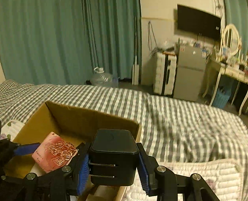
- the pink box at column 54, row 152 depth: 0.16 metres
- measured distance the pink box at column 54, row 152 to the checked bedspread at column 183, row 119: 0.35 metres
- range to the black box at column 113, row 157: 0.09 metres
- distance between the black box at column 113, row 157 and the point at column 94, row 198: 0.15 metres
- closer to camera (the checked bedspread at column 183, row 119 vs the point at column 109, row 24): the checked bedspread at column 183, row 119
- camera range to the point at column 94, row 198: 0.16 metres
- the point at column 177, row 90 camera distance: 1.64 metres
